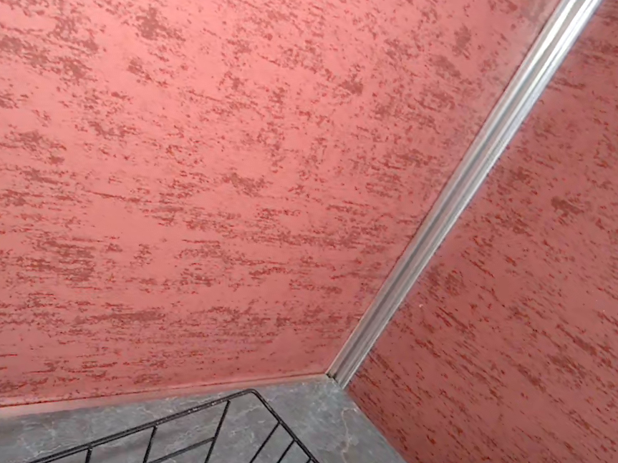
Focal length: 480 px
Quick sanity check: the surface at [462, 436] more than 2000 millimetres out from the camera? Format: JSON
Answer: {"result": false}
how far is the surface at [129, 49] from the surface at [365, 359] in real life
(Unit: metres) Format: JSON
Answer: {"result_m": 0.766}
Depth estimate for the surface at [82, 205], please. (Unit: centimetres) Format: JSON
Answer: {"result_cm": 45.2}
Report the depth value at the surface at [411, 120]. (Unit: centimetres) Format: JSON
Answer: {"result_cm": 74.8}
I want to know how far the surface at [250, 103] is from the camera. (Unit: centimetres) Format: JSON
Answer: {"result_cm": 53.2}
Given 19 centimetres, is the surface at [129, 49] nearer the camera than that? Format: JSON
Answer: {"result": false}
